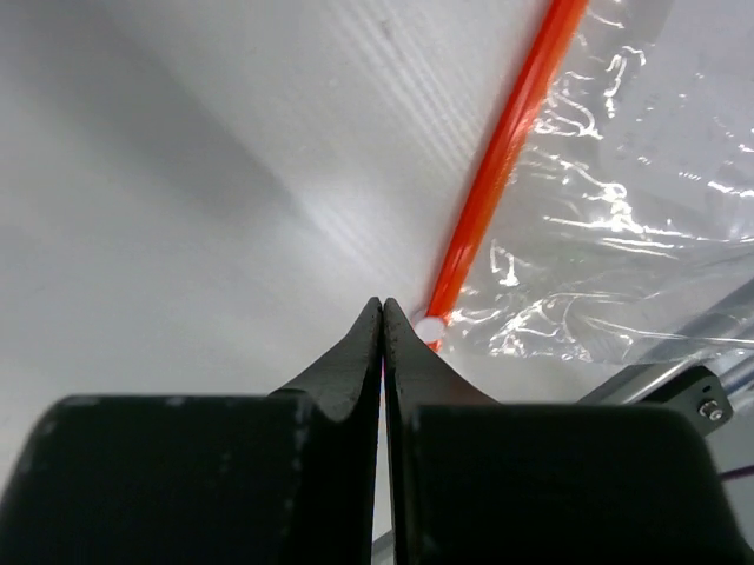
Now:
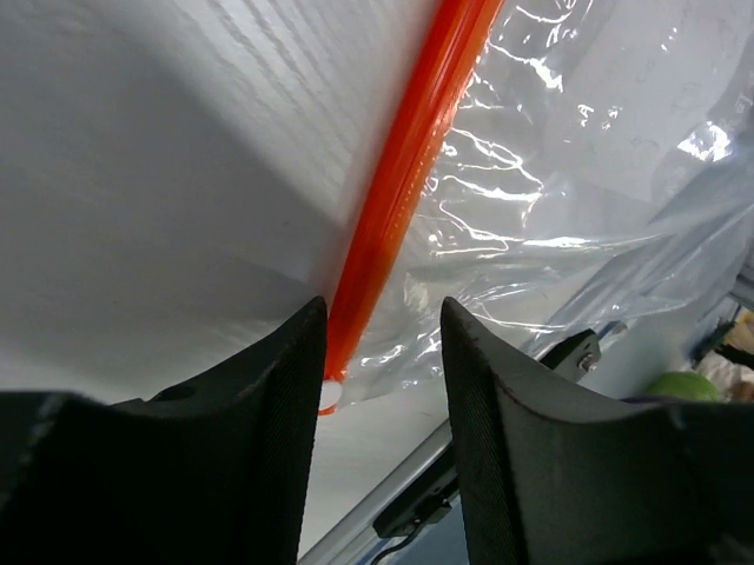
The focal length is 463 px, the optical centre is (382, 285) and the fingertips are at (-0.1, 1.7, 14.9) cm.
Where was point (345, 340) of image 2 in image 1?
[450, 288]
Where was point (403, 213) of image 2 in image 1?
[492, 200]
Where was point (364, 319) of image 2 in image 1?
[464, 274]
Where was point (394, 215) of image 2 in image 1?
[486, 201]
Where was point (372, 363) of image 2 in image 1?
[468, 317]
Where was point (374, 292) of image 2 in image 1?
[471, 254]
